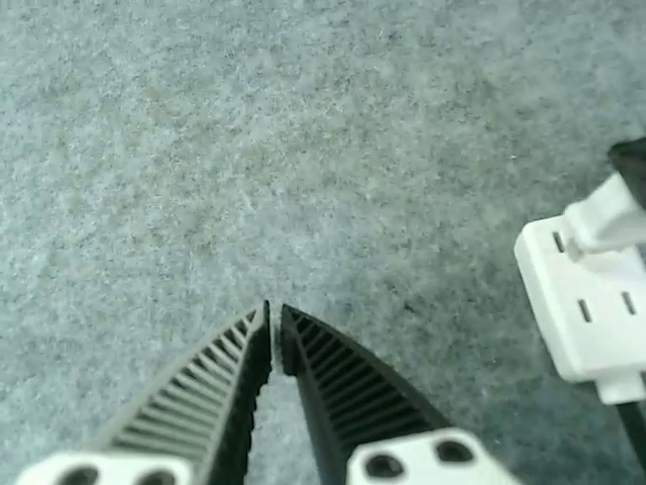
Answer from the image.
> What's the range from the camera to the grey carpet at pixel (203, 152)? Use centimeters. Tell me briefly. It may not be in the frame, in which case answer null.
The distance between the lens and the grey carpet at pixel (203, 152) is 20.9cm.
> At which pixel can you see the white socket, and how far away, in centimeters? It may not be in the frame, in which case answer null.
(584, 304), 13.3cm
